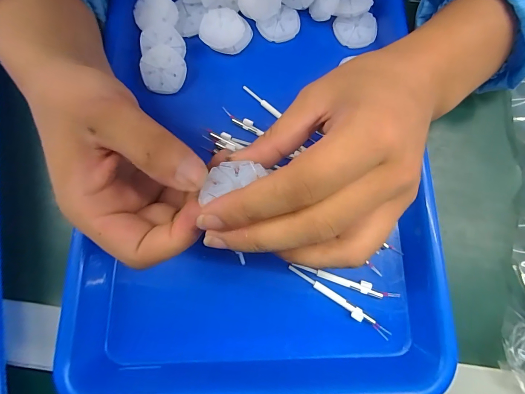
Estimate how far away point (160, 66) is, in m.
0.266
